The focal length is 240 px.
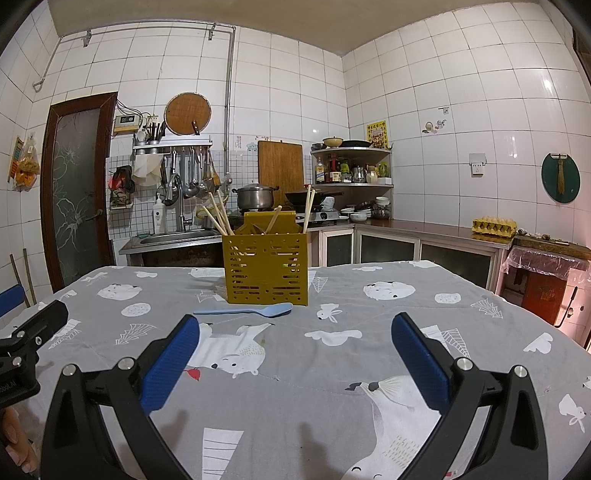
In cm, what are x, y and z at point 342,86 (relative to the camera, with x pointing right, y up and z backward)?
(52.6, 173.1, -220.7)

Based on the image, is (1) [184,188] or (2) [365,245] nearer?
(1) [184,188]

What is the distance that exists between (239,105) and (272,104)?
0.309 metres

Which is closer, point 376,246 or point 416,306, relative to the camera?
point 416,306

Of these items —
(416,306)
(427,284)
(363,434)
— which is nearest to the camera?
(363,434)

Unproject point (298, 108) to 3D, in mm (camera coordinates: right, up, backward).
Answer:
(28, 1238, -1960)

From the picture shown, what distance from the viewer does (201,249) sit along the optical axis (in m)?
1.208

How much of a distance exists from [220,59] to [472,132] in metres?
2.093

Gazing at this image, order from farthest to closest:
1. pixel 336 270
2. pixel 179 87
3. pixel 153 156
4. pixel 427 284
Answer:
pixel 179 87 > pixel 153 156 > pixel 336 270 > pixel 427 284

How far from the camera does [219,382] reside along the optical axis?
0.682 feet

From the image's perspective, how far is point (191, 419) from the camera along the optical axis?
0.151 meters

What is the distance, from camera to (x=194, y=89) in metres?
1.446

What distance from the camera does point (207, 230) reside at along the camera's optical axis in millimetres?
1509

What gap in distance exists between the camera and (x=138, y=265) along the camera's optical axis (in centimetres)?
101.6

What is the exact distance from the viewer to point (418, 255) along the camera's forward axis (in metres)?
1.247

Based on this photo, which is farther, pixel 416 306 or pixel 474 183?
pixel 474 183

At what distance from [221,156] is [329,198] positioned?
951mm

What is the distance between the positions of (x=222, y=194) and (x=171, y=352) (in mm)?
1764

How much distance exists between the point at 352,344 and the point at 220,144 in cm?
174.5

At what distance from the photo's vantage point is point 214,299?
425 mm

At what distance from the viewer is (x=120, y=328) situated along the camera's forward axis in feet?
0.930

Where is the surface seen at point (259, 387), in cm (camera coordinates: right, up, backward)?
(-3.7, -15.1, -20.5)

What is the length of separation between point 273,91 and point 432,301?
208.4 centimetres
